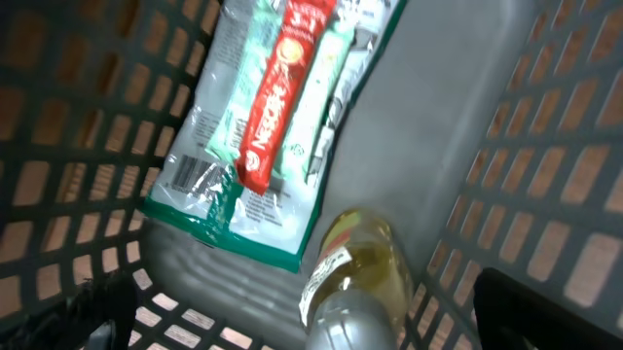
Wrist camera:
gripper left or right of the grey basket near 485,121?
left
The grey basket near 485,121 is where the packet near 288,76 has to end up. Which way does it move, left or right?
right
